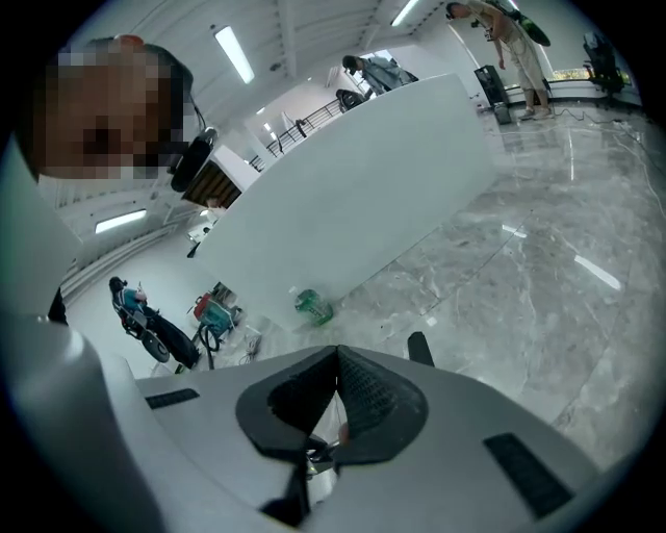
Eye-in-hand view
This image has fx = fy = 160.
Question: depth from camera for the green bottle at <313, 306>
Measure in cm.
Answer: 59.8 cm.

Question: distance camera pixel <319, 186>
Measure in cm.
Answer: 47.7 cm.

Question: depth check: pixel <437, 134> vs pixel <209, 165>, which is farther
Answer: Pixel <209, 165>.

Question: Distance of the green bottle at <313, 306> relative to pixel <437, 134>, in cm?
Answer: 83.0 cm.

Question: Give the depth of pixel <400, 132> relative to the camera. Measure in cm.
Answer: 42.4 cm.

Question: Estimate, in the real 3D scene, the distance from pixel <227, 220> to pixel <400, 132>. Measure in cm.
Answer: 66.8 cm.

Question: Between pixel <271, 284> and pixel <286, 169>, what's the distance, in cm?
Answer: 42.9 cm.

